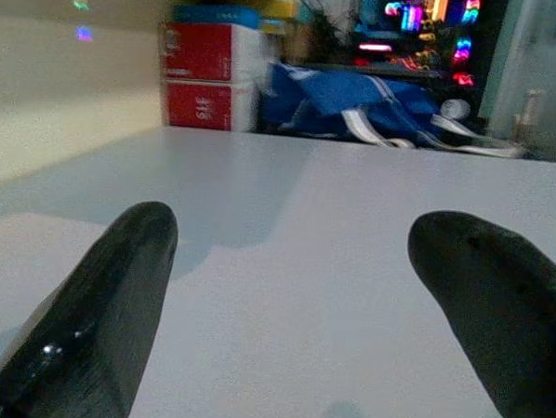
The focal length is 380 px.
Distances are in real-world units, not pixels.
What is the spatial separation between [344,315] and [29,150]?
44.8 centimetres

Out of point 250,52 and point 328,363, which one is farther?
point 250,52

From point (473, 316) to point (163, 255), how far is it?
0.231ft

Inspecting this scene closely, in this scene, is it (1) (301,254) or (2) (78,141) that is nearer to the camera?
(1) (301,254)

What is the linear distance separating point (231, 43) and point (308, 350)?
0.652 meters

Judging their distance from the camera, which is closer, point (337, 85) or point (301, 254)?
point (301, 254)

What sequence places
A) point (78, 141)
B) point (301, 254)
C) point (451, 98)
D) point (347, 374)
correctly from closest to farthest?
point (347, 374), point (301, 254), point (78, 141), point (451, 98)

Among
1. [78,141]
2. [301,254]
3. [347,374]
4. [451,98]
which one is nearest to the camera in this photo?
[347,374]

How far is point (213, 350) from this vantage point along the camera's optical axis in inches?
8.22

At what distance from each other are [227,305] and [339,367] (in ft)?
0.267

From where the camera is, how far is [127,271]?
68 mm

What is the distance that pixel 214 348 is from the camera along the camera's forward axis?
0.688 feet

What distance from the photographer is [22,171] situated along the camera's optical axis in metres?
0.459

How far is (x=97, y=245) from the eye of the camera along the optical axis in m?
0.073

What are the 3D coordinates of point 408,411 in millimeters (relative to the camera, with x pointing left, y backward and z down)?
(-62, -182, 96)

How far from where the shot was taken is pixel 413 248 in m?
0.102

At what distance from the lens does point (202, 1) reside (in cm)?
83.6

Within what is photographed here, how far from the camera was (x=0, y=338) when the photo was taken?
0.207 metres

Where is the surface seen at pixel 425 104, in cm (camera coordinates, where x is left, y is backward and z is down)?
(-33.2, -84.5, -23.4)

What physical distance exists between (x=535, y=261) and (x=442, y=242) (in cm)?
2.0

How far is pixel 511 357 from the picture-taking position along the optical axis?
71 mm

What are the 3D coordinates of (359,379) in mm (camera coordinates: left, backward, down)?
(-42, -198, 89)

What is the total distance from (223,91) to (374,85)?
31.9 cm
